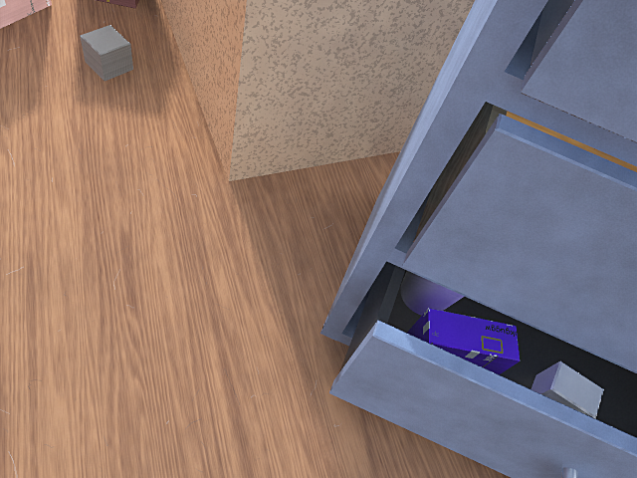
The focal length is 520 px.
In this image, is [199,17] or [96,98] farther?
[96,98]

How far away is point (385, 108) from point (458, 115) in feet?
0.992

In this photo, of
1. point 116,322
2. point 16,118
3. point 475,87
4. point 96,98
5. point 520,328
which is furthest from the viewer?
point 96,98

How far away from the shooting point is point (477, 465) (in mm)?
434

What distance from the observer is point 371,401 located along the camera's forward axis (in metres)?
0.403

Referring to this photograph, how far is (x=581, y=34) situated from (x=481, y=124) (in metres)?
0.099

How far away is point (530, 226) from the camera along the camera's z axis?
264 millimetres

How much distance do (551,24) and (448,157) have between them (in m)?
0.074

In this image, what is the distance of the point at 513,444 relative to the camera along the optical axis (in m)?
0.367

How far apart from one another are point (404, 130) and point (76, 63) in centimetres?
37.9

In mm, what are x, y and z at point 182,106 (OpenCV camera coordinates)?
(-153, -150, 585)

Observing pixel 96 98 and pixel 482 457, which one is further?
pixel 96 98

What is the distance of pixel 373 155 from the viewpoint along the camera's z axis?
1.979ft

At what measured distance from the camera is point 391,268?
15.67 inches

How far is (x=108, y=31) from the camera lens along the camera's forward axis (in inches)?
22.50

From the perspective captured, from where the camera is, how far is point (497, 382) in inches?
12.66

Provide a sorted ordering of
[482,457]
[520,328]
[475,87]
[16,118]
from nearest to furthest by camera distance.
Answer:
[475,87] < [482,457] < [520,328] < [16,118]

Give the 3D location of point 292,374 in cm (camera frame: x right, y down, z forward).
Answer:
(-2.3, 11.6, 44.4)

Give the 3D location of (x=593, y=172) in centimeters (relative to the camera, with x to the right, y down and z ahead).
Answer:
(12.0, -2.9, 22.7)

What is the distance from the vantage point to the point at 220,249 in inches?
19.50

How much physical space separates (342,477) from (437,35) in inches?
15.34

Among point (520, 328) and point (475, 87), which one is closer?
point (475, 87)

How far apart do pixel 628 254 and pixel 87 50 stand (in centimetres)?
55.4
